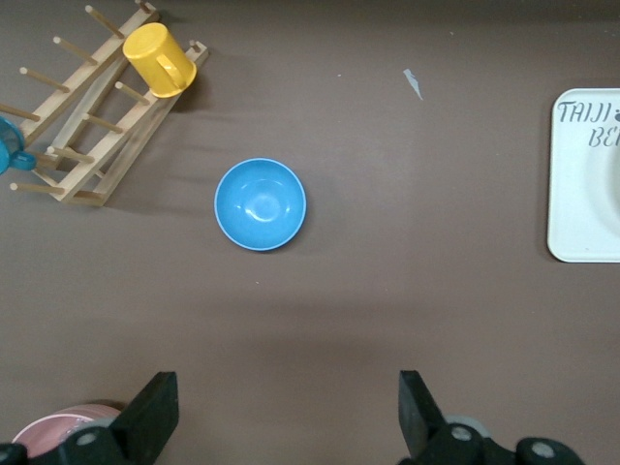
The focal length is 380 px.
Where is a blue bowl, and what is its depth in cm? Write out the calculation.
Position in the image: (260, 203)
Edge pixels: (227, 171), (293, 237)
Size in pixels = √((293 − 227)² + (237 − 171)²) = 93 px
True size ≈ 13.9 cm
Depth = focal length × true size / size in pixels = 380 × 13.9 / 93 = 56.8 cm
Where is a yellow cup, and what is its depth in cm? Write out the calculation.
Position in the image: (159, 61)
Edge pixels: (140, 75), (178, 45)
Size in pixels = √((178 − 140)² + (75 − 45)²) = 48 px
True size ≈ 6.6 cm
Depth = focal length × true size / size in pixels = 380 × 6.6 / 48 = 52.2 cm
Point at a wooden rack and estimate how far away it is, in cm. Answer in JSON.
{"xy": [89, 169], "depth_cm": 53.7}
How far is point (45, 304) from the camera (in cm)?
62.6
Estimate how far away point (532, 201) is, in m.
0.585
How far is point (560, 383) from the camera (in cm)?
59.4
